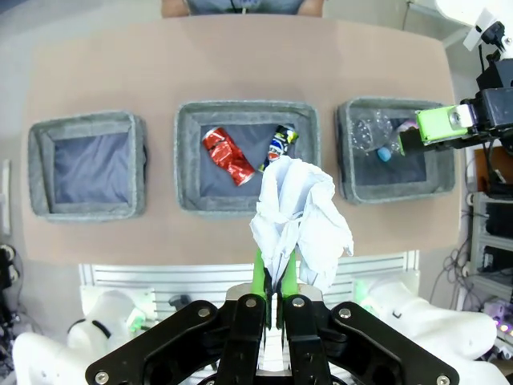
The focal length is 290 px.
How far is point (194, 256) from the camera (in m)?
0.64
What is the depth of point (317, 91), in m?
0.64
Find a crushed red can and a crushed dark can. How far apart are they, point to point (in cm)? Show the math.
Crushed red can: pixel (227, 156), depth ≈ 58.6 cm
Crushed dark can: pixel (285, 135), depth ≈ 58.7 cm
Difference in the image plane ≈ 12.6 cm
Depth difference = 58.7 − 58.6 = 0.1 cm
Straight-line distance = √(difference in the image plane² + depth difference²) = √(12.6² + 0.1²) = 12.6 cm
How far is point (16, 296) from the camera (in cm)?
143.4
